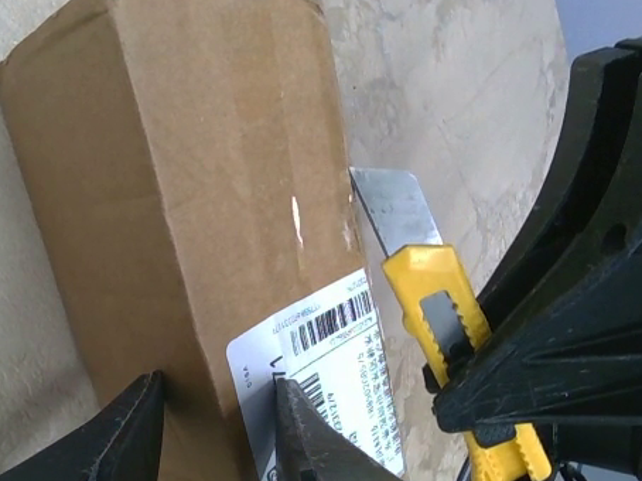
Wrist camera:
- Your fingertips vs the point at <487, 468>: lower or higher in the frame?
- higher
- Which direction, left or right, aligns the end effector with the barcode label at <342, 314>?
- right
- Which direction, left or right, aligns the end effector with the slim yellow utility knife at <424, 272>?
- right
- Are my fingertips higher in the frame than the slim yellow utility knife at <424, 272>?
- no
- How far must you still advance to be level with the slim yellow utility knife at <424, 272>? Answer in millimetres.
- 39 mm
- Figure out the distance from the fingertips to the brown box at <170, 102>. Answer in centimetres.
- 7.3 cm
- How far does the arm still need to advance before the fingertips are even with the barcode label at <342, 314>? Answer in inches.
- 1.0 in
